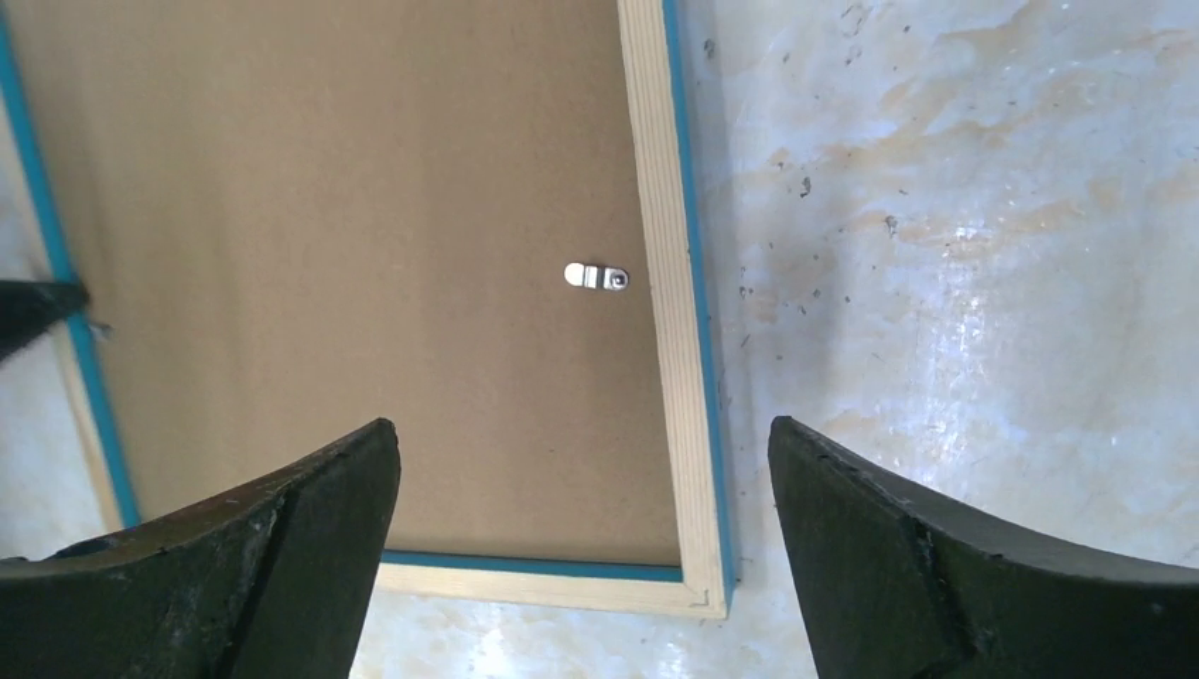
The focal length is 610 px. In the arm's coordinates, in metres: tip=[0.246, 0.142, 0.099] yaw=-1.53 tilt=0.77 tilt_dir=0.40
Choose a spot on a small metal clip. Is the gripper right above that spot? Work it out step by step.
Small metal clip: at (593, 276)
Spot straight below the gripper: (658, 368)
Error right in the picture ≈ -0.027 m
Error up in the picture ≈ 0.032 m
Picture right, in the arm's axes = (cos(yaw), sin(yaw)) = (cos(-1.53), sin(-1.53)) = (0.041, -0.999)
Picture up, in the arm's axes = (-sin(yaw), cos(yaw)) = (0.999, 0.041)
Move = error right × picture right + error up × picture up = -0.027 × (0.041, -0.999) + 0.032 × (0.999, 0.041) = (0.031, 0.028) m
Goal = tip + move = (0.246, 0.142) + (0.031, 0.028) = (0.277, 0.170) m
Distance to move = √(0.031² + 0.028²) = 0.042 m
Lined up (within 0.02 m)? 0.042 ≥ 0.02, so no
